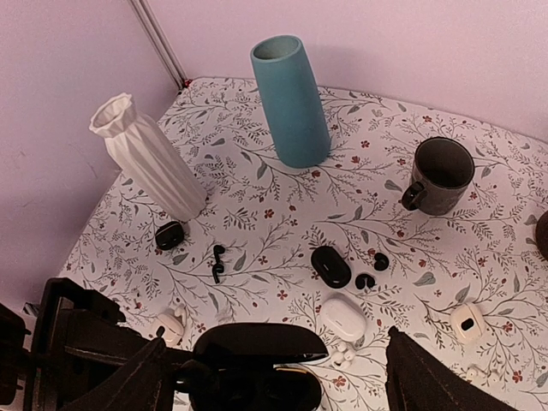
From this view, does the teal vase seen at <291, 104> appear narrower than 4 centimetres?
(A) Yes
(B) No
B

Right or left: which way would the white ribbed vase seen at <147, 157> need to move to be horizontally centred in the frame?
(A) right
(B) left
A

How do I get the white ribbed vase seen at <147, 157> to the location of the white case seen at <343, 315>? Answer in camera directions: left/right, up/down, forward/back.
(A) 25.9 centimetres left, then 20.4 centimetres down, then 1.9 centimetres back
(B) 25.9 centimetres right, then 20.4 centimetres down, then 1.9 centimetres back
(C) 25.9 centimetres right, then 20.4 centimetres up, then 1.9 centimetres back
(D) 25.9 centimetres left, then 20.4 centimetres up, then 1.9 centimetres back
B

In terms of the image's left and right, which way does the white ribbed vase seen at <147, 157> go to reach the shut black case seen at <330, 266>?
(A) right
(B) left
A

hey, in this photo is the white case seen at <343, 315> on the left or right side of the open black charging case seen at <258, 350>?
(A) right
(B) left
A

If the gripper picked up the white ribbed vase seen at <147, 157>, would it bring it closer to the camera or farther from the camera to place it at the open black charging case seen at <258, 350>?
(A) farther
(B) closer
B

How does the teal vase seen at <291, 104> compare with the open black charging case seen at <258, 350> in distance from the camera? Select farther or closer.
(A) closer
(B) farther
B

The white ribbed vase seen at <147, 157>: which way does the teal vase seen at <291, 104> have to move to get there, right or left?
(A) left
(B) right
A

